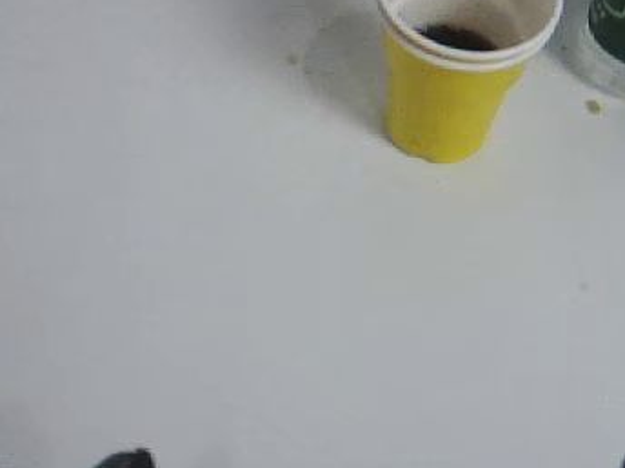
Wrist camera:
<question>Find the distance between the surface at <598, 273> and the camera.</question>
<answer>37.7 centimeters</answer>
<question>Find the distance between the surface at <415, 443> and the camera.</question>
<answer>33.4 centimeters</answer>
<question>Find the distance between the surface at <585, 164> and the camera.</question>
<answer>40.6 centimeters</answer>
